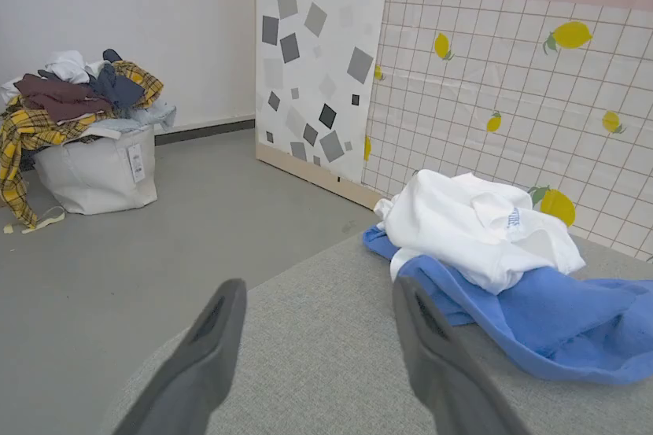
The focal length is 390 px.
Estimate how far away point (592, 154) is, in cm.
81.6
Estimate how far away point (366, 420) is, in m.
0.239
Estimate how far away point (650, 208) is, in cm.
77.8
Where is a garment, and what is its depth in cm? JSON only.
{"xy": [577, 329], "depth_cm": 25.2}
